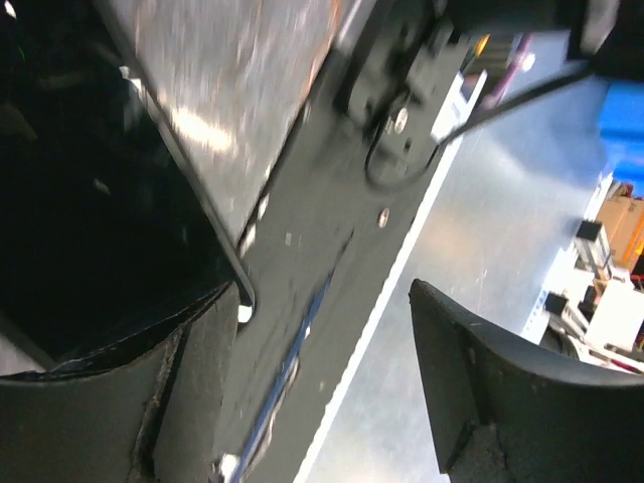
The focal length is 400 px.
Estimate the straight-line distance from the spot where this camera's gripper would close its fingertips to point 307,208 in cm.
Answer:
5.7

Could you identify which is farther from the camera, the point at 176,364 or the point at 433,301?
the point at 433,301

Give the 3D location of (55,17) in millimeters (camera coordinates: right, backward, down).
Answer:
(-73, -104, -60)

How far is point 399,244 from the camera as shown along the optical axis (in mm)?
255

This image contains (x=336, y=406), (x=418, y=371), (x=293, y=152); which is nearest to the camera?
(x=293, y=152)

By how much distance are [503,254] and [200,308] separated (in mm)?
341

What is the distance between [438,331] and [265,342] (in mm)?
113

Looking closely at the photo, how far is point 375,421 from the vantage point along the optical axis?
0.306 metres

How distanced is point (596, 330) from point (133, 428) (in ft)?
2.768

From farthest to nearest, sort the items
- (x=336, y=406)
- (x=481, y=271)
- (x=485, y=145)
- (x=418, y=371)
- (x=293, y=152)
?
(x=481, y=271) > (x=418, y=371) > (x=485, y=145) > (x=336, y=406) > (x=293, y=152)

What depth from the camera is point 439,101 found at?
22.1 cm

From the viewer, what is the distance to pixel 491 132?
297 millimetres

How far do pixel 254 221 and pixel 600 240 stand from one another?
565 mm

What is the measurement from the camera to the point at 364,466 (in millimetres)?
317

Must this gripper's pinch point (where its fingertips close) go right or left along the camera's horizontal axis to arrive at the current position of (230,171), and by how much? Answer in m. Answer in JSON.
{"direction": "left", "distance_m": 0.038}

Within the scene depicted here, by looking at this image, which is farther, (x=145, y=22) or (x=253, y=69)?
(x=253, y=69)

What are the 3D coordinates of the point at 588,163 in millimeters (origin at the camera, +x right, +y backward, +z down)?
(325, -487, -99)

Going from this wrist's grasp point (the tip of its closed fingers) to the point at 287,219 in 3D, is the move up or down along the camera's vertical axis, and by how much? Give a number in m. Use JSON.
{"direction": "up", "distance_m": 0.030}

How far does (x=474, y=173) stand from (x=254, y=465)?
24.7 centimetres

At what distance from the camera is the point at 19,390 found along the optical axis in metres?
0.046

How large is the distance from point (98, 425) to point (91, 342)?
8.5 cm

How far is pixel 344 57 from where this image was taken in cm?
18.2

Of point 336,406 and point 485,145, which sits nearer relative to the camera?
point 336,406

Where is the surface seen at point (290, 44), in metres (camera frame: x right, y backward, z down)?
(-0.015, -0.161, -0.082)

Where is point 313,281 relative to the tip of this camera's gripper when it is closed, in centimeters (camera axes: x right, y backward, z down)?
(-0.6, -6.2, 0.2)

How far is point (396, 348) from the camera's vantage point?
295mm

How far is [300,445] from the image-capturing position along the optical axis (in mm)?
247
